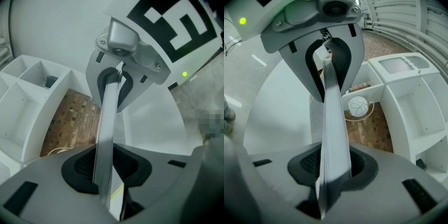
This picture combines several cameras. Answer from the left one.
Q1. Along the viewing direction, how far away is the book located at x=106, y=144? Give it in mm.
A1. around 83 millimeters

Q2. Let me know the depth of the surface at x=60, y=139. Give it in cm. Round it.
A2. around 44 centimeters

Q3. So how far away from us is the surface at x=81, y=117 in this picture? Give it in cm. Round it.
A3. around 64 centimeters

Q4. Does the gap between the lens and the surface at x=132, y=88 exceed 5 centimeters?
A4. yes

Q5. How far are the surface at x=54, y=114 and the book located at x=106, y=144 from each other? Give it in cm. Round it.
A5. around 65 centimeters

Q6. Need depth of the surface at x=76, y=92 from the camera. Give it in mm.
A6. around 695 millimeters

